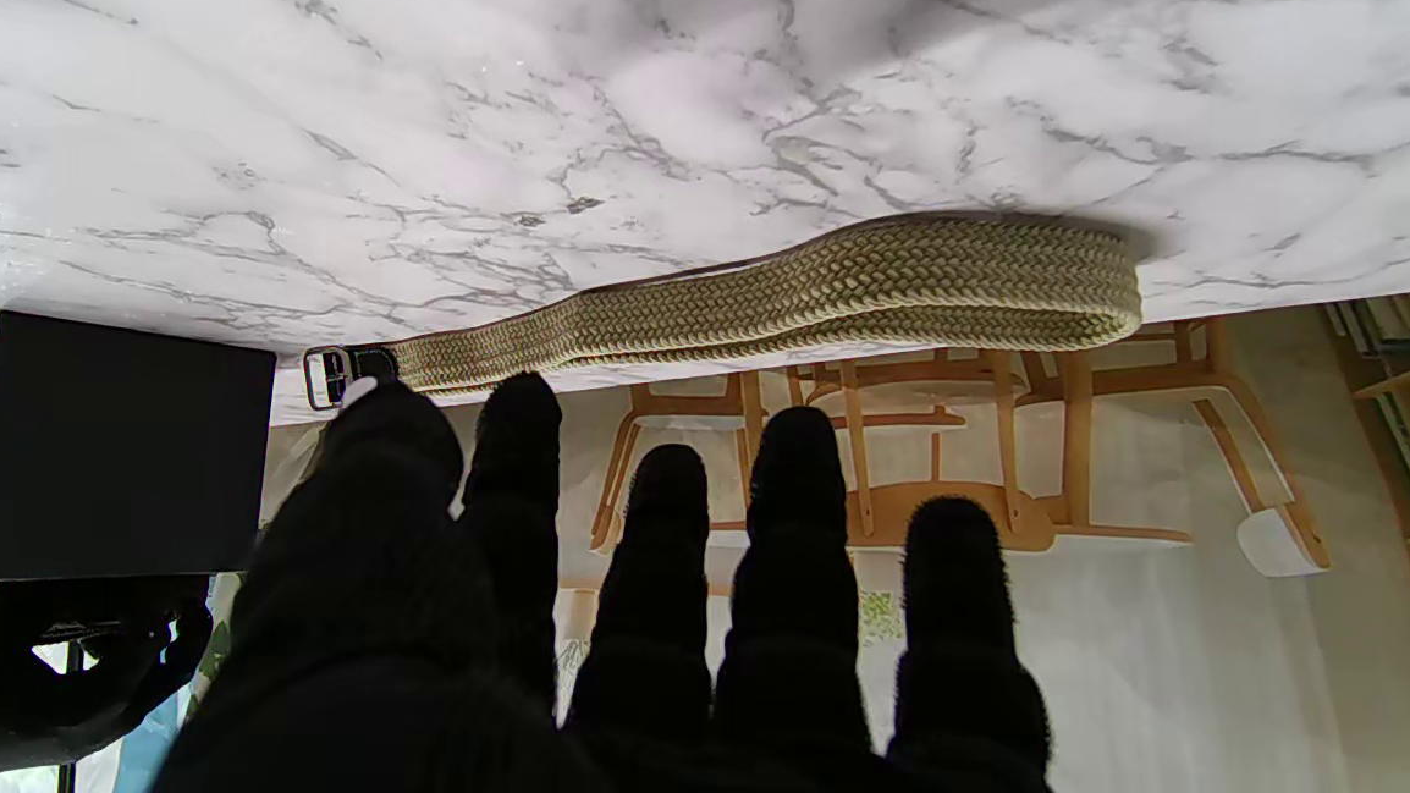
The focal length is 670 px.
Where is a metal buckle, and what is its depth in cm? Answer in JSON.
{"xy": [331, 354], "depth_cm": 43.7}
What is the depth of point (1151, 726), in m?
0.485
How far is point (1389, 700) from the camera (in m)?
0.441
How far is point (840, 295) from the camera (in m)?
0.244
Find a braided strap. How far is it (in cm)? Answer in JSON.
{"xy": [908, 277], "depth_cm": 23.4}
